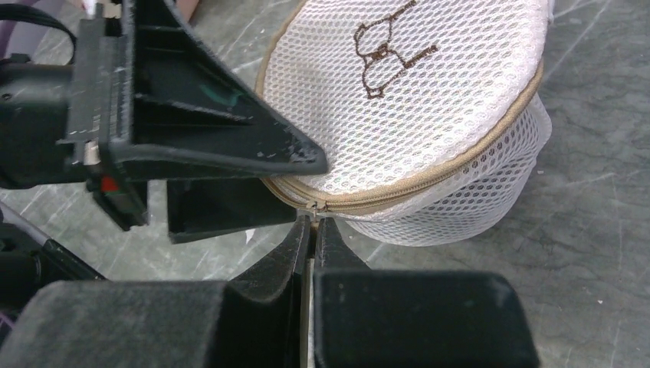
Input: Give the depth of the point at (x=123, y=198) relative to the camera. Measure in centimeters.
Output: Approximately 13.6 centimeters.
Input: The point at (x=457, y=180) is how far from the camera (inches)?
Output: Approximately 5.4 inches.
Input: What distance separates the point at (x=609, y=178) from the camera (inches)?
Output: Approximately 9.4 inches.
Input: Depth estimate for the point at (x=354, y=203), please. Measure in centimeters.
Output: Approximately 14.1 centimeters.
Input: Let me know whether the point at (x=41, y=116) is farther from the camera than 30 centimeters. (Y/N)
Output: N.
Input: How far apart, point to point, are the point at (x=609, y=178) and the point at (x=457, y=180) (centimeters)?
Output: Approximately 18.0 centimeters.
